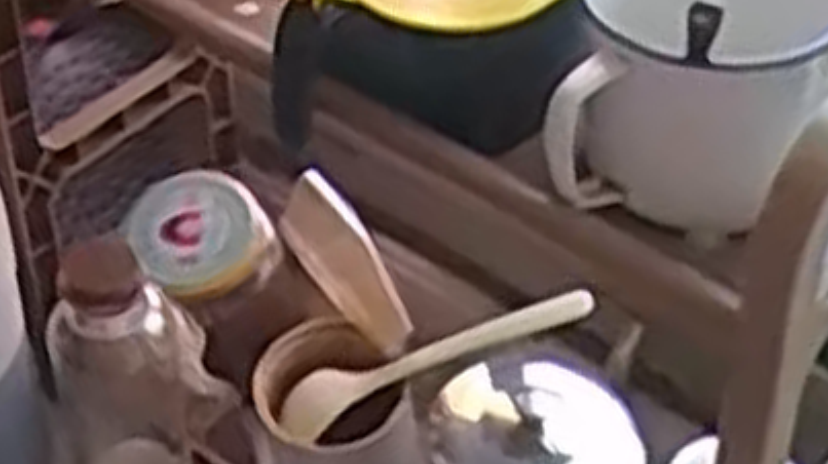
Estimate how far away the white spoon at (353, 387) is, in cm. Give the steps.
Opposite edges: (278, 432), (586, 289)
Actual span across the view ~ 16.2 cm
Span in pixels = sqrt((586 - 278)**2 + (432 - 289)**2) = 340 px
Focal length ~ 1610 px
Depth = focal length * actual span / span in pixels = 1610 * 16.2 / 340 = 76.7 cm
